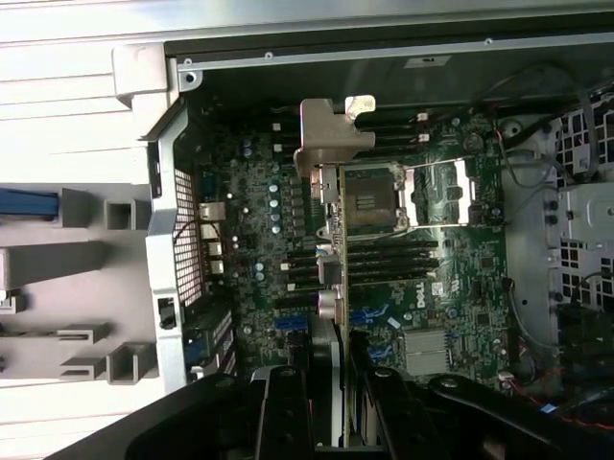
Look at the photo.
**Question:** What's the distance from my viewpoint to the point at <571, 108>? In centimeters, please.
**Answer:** 37.5 centimeters

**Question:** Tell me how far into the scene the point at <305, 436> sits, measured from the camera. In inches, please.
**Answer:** 3.0 inches

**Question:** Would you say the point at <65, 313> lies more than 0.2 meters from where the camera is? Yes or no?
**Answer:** yes

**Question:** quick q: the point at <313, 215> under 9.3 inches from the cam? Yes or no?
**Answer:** no

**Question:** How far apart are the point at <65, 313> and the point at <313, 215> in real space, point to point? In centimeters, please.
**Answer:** 28.2 centimeters

